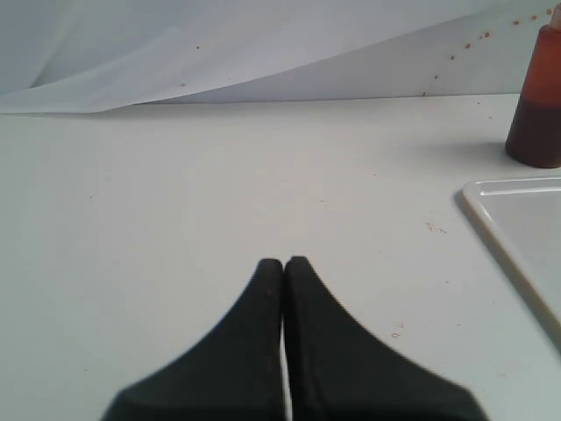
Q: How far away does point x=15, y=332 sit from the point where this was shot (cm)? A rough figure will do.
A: 33 centimeters
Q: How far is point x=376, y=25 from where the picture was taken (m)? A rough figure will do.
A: 0.57 meters
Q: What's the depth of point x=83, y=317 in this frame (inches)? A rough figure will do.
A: 13 inches
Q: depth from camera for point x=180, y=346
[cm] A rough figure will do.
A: 31 centimeters
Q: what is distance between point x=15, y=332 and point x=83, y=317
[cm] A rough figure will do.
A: 5 centimeters
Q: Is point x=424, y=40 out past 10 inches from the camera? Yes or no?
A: yes
